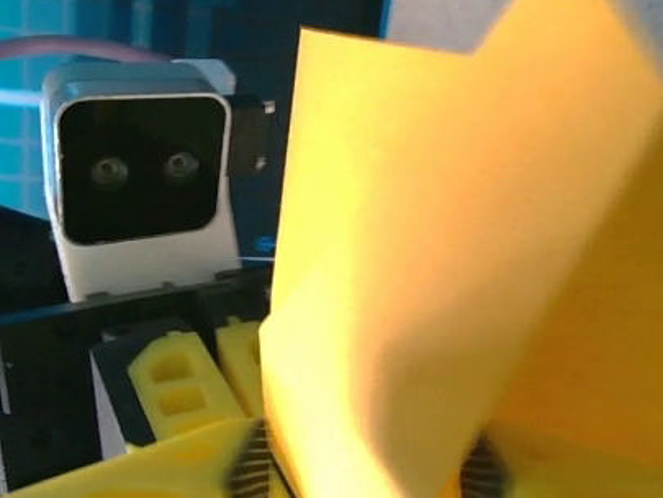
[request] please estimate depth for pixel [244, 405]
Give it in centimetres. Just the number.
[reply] 15.0
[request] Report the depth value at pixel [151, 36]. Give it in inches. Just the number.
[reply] 24.2
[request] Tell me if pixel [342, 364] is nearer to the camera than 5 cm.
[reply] No
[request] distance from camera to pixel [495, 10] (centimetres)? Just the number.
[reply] 41.5
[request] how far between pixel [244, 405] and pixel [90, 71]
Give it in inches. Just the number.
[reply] 3.6
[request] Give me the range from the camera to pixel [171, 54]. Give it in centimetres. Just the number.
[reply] 62.5
